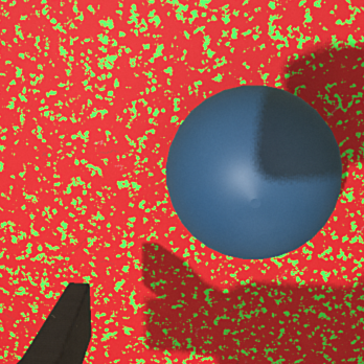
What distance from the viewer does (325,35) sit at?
0.416 ft

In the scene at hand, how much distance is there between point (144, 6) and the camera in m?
0.129

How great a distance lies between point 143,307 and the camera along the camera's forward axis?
156mm

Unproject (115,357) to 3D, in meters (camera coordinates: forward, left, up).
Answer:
(0.163, 0.021, -0.055)

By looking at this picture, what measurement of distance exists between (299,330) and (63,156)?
0.282 ft

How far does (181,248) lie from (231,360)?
40 millimetres

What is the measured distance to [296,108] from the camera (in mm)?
106

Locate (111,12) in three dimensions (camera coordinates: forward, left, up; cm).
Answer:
(13.0, 1.8, 4.3)

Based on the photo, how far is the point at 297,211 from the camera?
102mm

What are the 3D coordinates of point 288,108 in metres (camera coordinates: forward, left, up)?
(0.105, -0.022, 0.015)

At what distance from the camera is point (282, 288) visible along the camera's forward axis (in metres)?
0.150

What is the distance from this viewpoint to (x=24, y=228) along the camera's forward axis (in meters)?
0.152

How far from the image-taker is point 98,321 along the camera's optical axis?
0.159 meters

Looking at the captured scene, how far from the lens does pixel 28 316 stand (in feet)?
0.529
